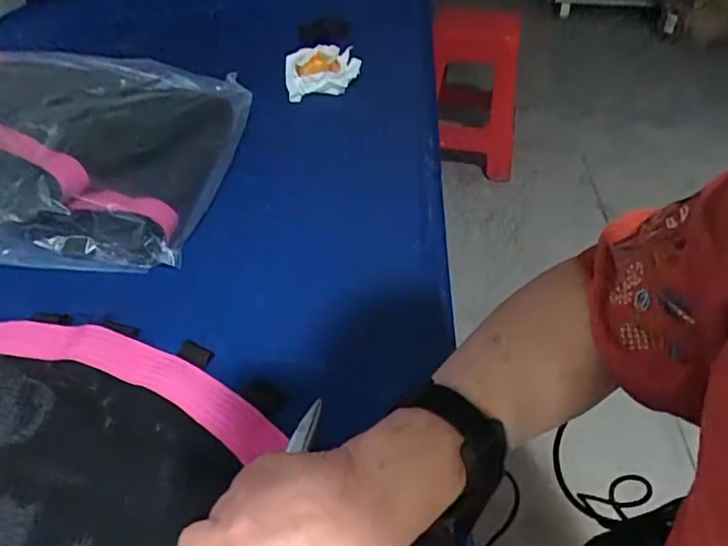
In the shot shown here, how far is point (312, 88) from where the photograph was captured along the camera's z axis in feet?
3.062

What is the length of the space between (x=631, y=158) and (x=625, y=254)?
0.372 metres

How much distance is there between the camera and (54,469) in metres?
0.409

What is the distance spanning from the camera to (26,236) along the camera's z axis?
0.577 meters

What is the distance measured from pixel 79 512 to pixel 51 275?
298mm

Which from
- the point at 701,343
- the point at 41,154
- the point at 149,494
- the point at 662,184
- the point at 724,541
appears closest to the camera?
the point at 724,541

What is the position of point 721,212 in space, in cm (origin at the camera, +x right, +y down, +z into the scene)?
(18.0, -3.0, 29.5)

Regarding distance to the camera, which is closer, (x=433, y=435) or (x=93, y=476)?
(x=433, y=435)

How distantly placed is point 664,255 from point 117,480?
0.391 meters

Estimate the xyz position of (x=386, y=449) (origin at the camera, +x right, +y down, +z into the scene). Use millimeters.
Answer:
(12, 96, 310)

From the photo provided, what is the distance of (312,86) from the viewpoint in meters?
0.929

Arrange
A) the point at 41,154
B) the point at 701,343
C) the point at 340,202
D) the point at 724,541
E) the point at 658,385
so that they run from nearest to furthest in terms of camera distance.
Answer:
the point at 724,541 < the point at 701,343 < the point at 658,385 < the point at 41,154 < the point at 340,202

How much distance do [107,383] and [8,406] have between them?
77mm

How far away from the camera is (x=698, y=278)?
0.993 feet

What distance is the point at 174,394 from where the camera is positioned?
46.8 cm

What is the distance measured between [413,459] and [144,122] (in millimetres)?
564

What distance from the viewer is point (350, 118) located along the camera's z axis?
3.082ft

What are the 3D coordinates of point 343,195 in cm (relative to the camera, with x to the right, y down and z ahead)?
(-3.3, -12.6, 91.9)

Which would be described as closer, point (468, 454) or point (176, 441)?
point (468, 454)

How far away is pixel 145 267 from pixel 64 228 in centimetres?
9.0

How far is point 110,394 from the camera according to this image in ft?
1.525

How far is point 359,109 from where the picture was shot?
0.955 m

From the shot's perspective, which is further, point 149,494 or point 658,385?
point 149,494
